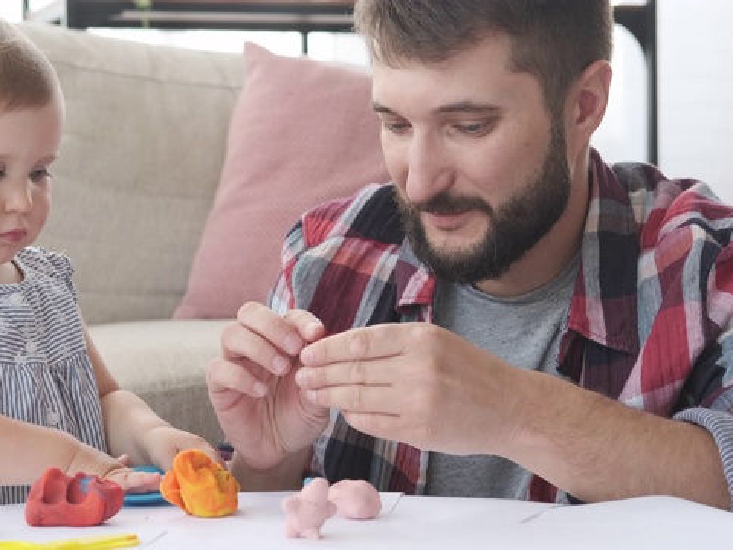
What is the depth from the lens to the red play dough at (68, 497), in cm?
101.7
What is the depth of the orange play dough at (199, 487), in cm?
105.1
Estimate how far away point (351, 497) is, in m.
1.022
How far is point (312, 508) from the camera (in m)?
0.960
